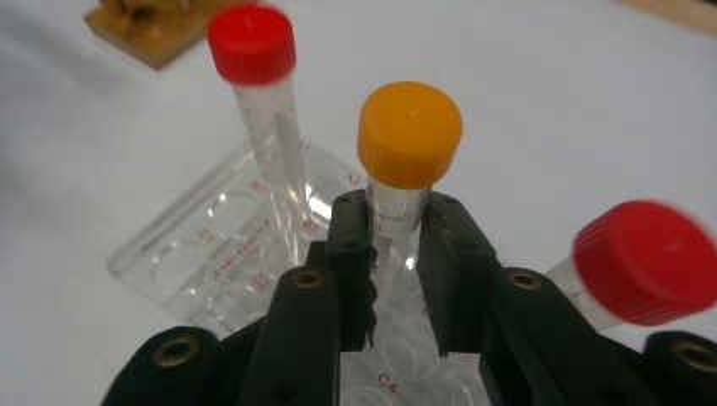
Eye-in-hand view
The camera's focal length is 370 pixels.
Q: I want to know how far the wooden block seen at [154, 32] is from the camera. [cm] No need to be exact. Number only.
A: 25
